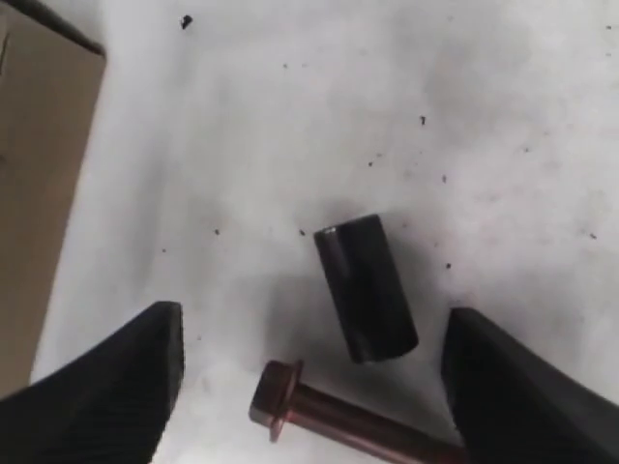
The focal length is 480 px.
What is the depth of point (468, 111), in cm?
12.8
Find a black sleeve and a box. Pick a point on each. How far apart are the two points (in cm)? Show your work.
Black sleeve: at (366, 288), depth: about 11.8 cm
Box: at (39, 193), depth: about 13.1 cm
Difference across the image: about 9.1 cm
Depth difference = 13.1 - 11.8 = 1.3 cm
Total distance = sqrt(difference across the image^2 + depth difference^2) = sqrt(9.1^2 + 1.3^2) = 9.2 cm
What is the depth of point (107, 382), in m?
0.079
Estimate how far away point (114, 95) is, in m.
0.146
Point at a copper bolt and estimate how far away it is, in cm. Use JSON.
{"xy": [333, 417], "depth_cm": 12.2}
